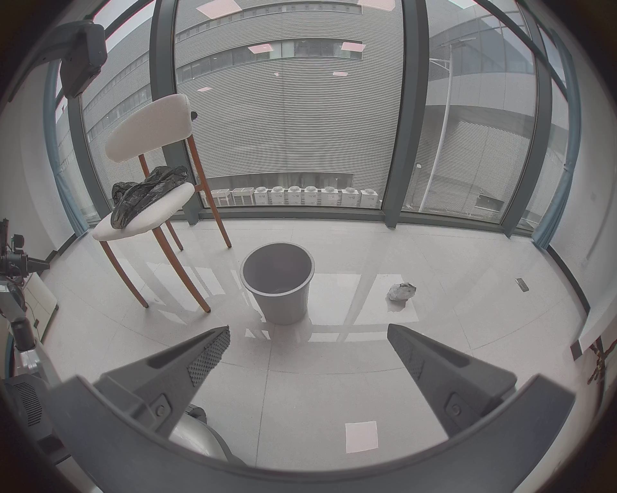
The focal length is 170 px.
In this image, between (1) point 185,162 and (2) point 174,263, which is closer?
(2) point 174,263

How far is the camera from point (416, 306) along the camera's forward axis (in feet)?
2.040

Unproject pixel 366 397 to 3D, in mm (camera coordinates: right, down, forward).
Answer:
(179, 455, 382)

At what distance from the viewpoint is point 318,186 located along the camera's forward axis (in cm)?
107.8

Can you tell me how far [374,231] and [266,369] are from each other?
0.951 meters

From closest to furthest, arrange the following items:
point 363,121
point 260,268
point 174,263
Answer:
1. point 174,263
2. point 260,268
3. point 363,121

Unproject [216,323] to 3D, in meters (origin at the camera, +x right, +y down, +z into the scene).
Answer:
(-0.356, 0.298, 0.573)

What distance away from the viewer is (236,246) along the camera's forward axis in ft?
3.046

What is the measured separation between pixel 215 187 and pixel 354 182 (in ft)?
3.236

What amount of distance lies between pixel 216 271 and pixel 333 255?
609 millimetres

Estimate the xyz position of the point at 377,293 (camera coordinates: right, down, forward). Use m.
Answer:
(0.304, 0.204, 0.687)

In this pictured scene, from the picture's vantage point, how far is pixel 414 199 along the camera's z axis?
1.069 metres

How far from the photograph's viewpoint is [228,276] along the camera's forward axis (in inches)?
29.85

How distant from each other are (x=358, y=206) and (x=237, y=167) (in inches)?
34.28

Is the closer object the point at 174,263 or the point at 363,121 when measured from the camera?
the point at 174,263

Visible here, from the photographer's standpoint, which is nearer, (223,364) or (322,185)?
(223,364)

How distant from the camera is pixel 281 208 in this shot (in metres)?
1.131

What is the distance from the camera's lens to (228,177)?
1.045 meters

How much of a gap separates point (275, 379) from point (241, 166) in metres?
1.154

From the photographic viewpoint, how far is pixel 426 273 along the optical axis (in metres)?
0.758

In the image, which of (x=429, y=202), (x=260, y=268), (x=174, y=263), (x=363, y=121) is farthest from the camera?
(x=429, y=202)

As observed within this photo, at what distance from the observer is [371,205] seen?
3.731ft

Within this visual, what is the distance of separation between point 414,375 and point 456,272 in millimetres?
1047
